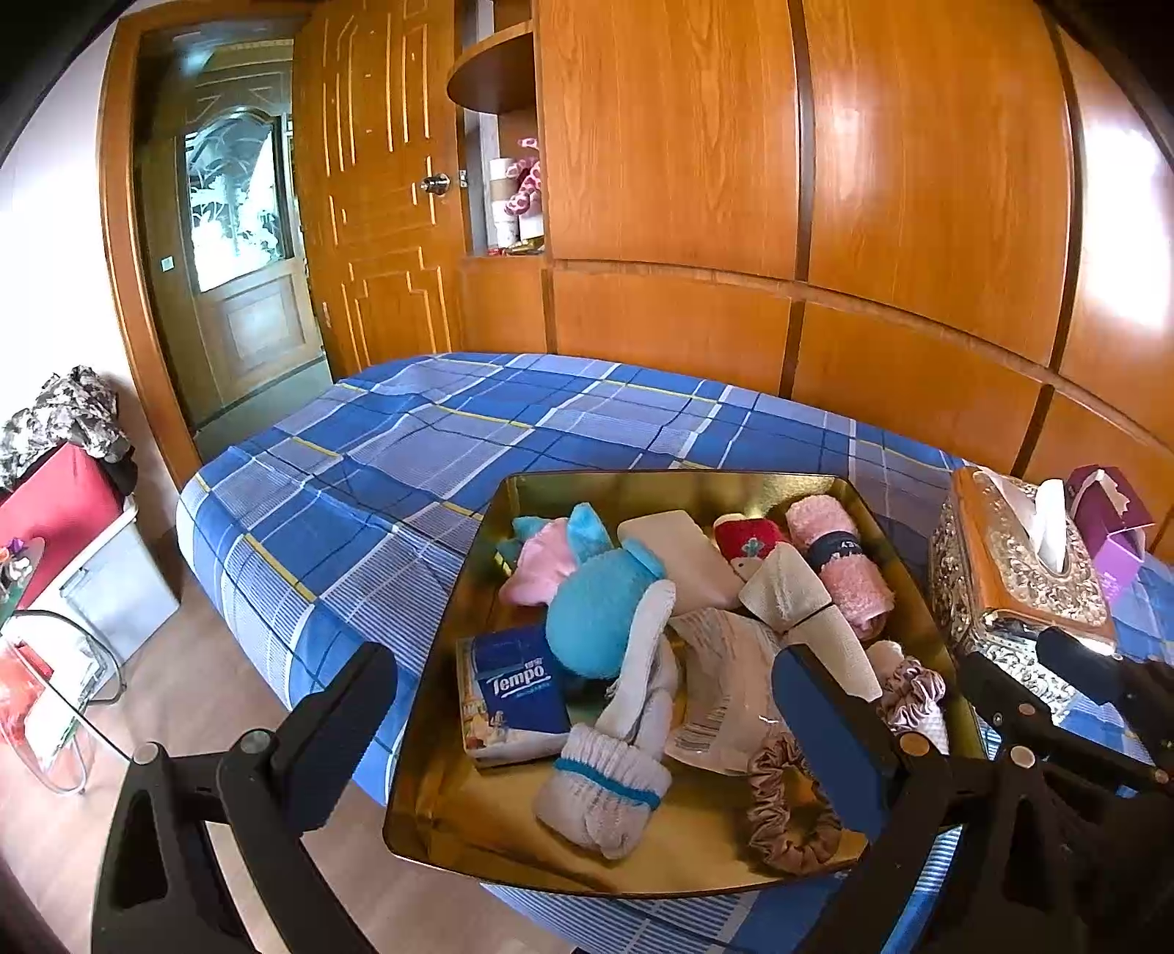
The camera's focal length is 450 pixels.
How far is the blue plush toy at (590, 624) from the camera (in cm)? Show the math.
True span ≈ 7.3 cm
Edge pixels: (569, 671), (630, 541)
Apparent span = √((630 − 569)² + (671 − 541)²) = 144 px
Depth = focal length × true span / apparent span = 450 × 7.3 / 144 = 22.8 cm
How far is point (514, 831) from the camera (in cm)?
18.2
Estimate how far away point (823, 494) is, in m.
0.333
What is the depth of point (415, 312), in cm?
135.2
